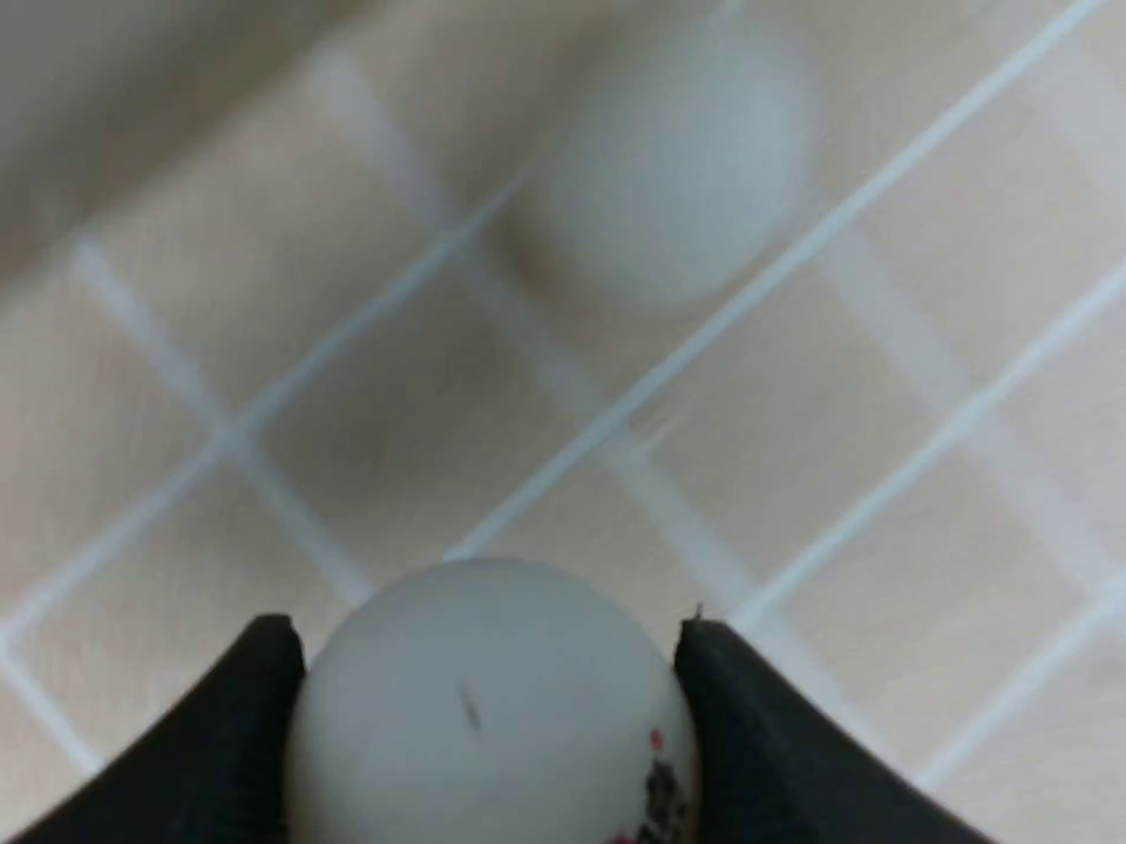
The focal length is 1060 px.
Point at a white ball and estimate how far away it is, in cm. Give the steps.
Pixel: (490, 728)
Edges: (298, 701), (685, 701)
Size in pixels = 685 - 298 = 387 px
True size ~ 3.7 cm
Distance = focal length * true size / size in pixels = 1060 * 3.7 / 387 = 10.1 cm
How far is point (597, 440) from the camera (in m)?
0.187
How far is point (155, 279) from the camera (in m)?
0.184
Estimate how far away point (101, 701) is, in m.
0.179
